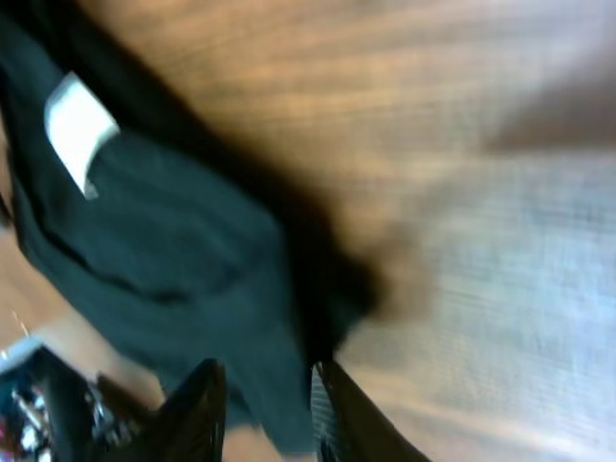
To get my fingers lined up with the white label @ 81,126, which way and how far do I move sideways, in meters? 0.071 meters left
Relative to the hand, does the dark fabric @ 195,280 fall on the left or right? Left
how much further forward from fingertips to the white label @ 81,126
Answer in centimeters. 8.7 centimeters
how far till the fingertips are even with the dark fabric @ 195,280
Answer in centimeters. 6.7 centimeters
